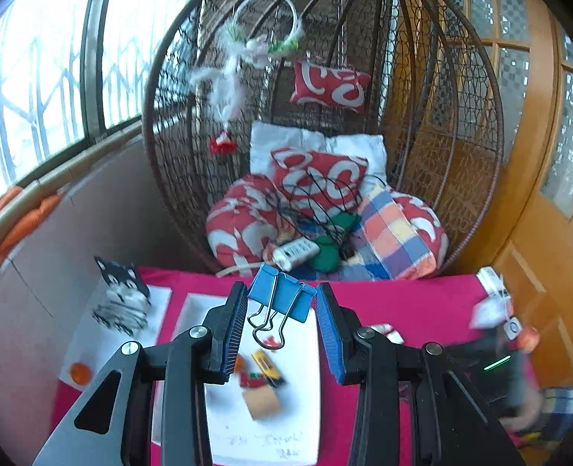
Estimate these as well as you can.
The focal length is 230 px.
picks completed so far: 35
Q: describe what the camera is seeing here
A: A black gripper holds a blue binder clip above a white tray of small items on a bright pink surface, with a wicker chair full of cushions behind.
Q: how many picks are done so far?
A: 35 picks are done so far.
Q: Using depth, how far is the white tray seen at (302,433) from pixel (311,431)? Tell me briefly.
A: Looks like 1.6 centimeters.
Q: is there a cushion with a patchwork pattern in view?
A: Yes, there is.
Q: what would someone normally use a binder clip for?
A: It's used to hold loose sheets of paper together.
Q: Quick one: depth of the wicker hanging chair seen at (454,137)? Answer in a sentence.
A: It's 61.2 centimeters away.
